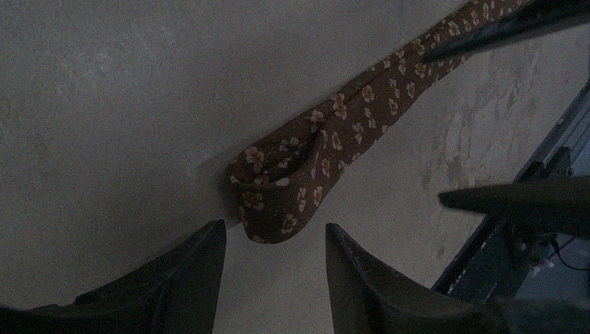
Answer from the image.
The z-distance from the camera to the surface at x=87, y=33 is thirteen centimetres.
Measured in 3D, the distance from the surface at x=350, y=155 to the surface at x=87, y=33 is fourteen centimetres.
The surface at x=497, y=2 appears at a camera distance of thirty centimetres.
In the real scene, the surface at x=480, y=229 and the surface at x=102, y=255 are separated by thirty-six centimetres, point to point.
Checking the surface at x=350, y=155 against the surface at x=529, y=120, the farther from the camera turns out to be the surface at x=529, y=120.
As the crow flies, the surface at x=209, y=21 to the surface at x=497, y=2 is twenty-seven centimetres.
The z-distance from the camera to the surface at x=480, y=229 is thirty-seven centimetres.
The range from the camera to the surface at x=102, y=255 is fourteen centimetres.
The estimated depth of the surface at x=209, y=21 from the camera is sixteen centimetres.
